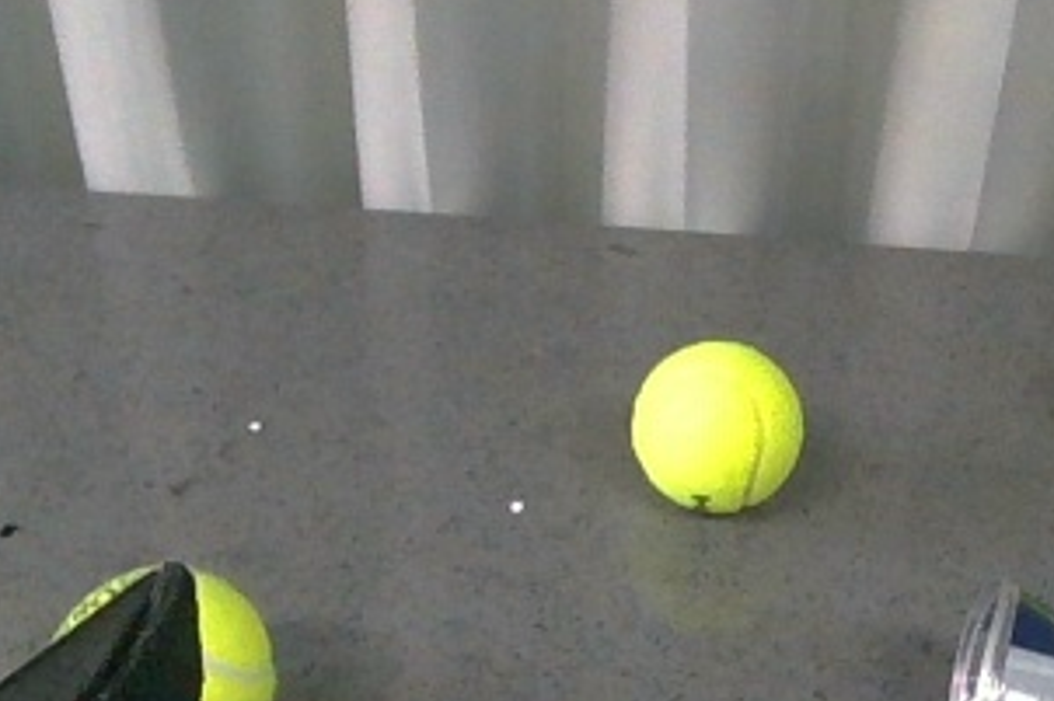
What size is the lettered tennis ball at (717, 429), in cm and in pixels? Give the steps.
True size ≈ 6.6 cm
Opposite edges: (717, 343), (717, 514)
Size in the image = 514 − 343 = 171 px
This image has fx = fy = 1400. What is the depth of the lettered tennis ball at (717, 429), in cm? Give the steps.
Depth = focal length × true size / size in the image = 1400 × 6.6 / 171 = 54.0 cm
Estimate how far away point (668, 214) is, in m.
0.76
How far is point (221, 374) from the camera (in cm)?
63.2
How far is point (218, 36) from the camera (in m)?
0.74
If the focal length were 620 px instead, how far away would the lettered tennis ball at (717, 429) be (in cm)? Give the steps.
Depth = focal length × true size / size in the image = 620 × 6.6 / 171 = 23.9 cm
